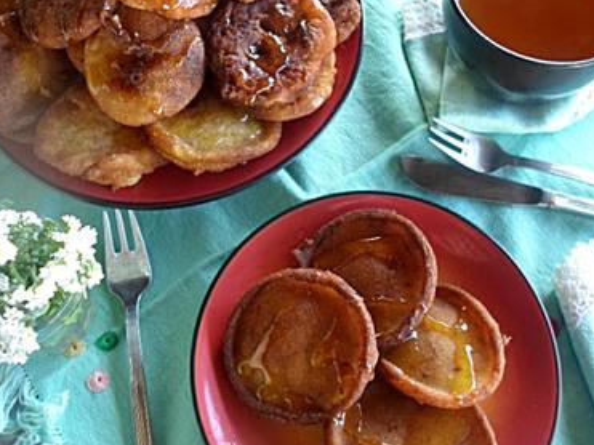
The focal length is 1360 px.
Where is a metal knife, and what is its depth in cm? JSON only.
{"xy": [495, 188], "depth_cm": 74.6}
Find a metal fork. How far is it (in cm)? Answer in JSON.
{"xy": [128, 293], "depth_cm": 71.3}
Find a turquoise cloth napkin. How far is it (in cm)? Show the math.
Location: (471, 88)
Opposite edges: (404, 36), (559, 130)
Apparent span = √((559 - 404)² + (130 - 36)²) = 181 px
Physical span ≈ 10.4 cm
Distance from the camera = focal length × physical span / apparent span = 1360 × 10.4 / 181 = 78.1 cm
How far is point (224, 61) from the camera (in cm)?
68.8
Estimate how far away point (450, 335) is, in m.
0.665
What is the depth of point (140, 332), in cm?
71.0
